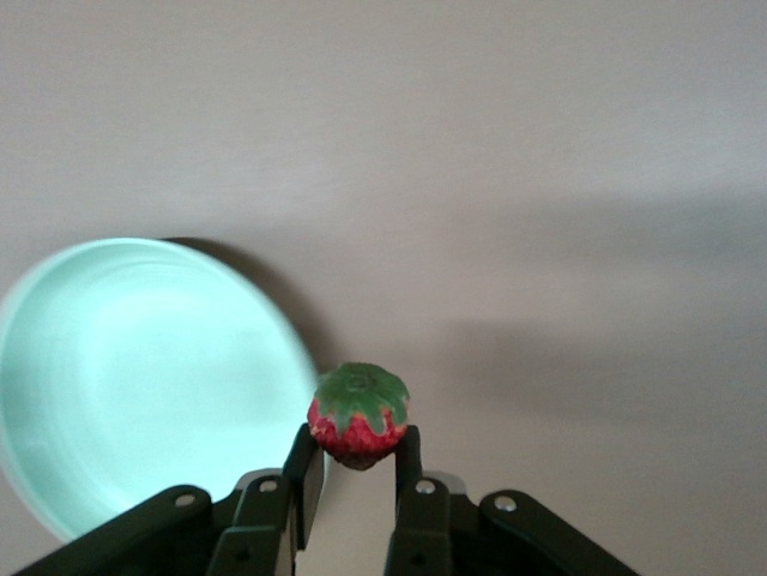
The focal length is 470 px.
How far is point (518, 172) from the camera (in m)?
0.223
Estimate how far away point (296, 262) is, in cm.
24.7
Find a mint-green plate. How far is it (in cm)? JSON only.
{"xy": [156, 375], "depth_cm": 26.7}
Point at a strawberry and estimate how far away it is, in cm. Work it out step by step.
Position in the image: (357, 411)
Opposite edges: (342, 463), (375, 366)
Span in pixels = sqrt((375 - 342)^2 + (463 - 366)^2) = 102 px
Real span ≈ 3.2 cm
Depth = focal length * real span / span in pixels = 470 * 3.2 / 102 = 14.7 cm
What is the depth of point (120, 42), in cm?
24.1
